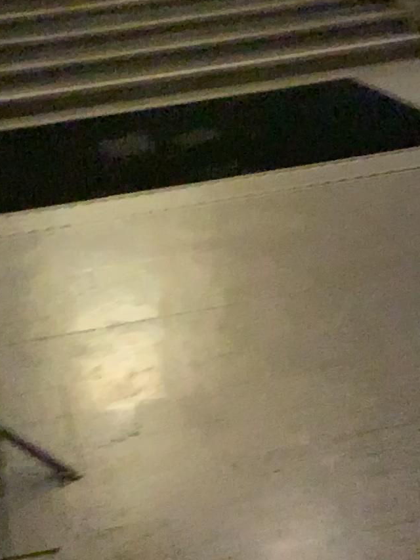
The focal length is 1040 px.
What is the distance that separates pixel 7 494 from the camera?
268cm

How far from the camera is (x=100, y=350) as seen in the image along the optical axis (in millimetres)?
3438

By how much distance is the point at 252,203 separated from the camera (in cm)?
474

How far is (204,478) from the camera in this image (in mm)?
2706

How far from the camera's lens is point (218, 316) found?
11.9 ft

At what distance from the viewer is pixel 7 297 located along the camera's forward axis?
12.9ft

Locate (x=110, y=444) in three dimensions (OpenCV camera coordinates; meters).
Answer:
(-0.27, 0.45, 2.89)

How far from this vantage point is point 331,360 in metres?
3.24

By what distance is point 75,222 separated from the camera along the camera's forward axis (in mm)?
4664

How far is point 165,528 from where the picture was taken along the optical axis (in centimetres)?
252
